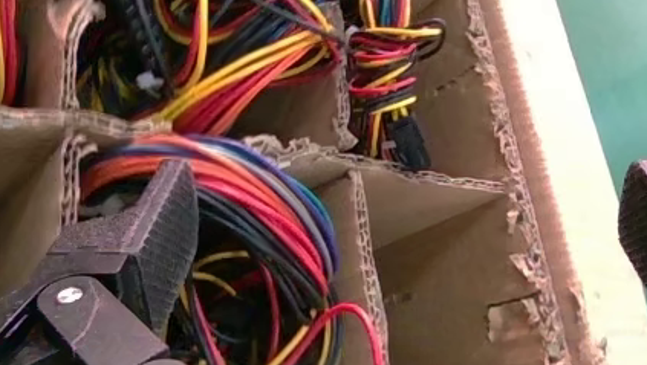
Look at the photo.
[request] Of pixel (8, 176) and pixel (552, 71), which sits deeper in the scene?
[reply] pixel (552, 71)
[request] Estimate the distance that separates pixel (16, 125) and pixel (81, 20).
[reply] 3.8 cm
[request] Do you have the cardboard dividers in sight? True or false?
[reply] true
